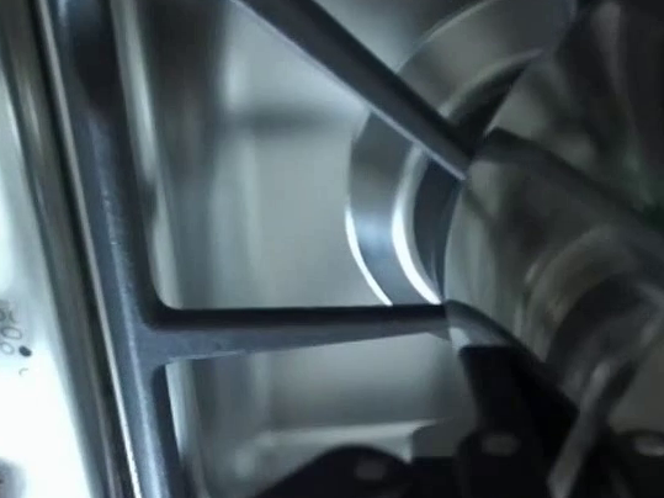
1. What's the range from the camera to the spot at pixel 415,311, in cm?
That's 24.5 cm.
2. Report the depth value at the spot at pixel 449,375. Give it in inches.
It's about 13.4 in away.
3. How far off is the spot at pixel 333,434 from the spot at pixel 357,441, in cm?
approx 1.1 cm
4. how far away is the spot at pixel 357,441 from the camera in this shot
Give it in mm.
I'd say 350 mm.
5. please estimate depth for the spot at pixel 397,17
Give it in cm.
Looks like 27.7 cm.
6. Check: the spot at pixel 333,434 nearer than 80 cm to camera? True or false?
true
